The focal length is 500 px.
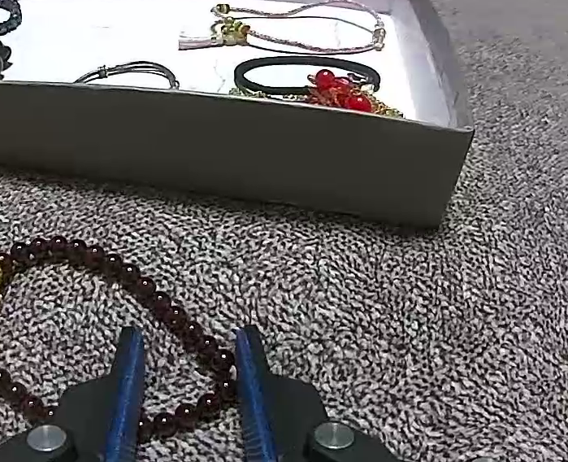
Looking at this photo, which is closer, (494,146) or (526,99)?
(494,146)

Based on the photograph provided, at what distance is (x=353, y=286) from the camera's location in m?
0.14

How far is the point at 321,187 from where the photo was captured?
0.15m

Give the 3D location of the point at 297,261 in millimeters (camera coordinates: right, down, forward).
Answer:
(4, 8, 139)

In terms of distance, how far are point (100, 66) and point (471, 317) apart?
0.18 metres

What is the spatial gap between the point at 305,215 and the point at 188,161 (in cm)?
3.8

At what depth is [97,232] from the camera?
0.453ft

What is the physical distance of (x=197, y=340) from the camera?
121mm

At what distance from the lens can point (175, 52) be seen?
0.23 m

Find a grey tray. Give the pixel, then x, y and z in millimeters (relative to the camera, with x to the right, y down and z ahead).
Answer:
(109, 144), at (-52, -26, 143)

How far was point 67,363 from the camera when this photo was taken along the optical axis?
0.11m

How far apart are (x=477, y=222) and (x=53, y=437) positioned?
0.14m

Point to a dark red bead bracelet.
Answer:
(109, 276)

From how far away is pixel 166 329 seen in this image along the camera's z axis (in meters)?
0.12

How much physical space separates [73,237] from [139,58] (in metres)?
0.12

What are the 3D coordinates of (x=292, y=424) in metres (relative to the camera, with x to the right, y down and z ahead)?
(0.002, 0.034, 0.085)

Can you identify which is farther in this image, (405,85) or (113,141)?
(405,85)

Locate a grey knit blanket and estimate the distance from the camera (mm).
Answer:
(556, 340), 127 mm

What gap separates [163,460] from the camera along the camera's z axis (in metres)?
0.10

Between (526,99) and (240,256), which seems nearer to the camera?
(240,256)
